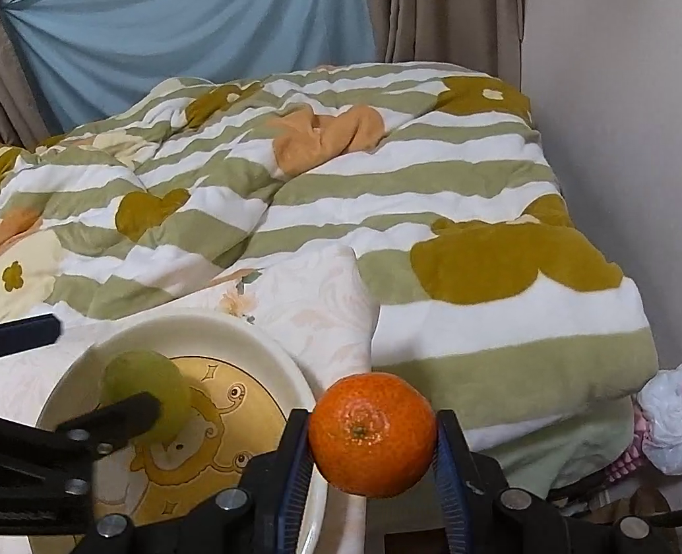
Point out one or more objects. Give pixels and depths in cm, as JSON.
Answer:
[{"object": "plate", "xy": [274, 363], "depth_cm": 20.5}, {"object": "cloth", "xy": [330, 303], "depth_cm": 25.1}, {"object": "blanket", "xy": [369, 214], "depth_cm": 59.3}]

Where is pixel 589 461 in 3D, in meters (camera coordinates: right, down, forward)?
(0.328, 0.237, 0.420)

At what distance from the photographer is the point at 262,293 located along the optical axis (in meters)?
0.279

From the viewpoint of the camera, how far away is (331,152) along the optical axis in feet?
2.373

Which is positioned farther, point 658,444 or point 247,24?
point 247,24

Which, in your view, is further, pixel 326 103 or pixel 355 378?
pixel 326 103

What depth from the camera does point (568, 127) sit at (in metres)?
0.780

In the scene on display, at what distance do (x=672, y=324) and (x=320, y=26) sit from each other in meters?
1.292

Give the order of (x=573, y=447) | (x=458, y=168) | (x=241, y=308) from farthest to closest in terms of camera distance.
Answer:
(x=458, y=168) → (x=573, y=447) → (x=241, y=308)

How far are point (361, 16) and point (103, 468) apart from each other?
1.384 m

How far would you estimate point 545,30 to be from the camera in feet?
2.519

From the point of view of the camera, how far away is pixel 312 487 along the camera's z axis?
0.157 m

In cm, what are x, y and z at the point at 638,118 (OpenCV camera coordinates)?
(49.1, -28.8, 51.2)

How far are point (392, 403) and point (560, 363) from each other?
0.290 m

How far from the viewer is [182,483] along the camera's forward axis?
7.55 inches

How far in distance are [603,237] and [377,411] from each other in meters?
0.807

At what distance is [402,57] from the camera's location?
1.109 metres

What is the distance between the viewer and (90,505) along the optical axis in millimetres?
94
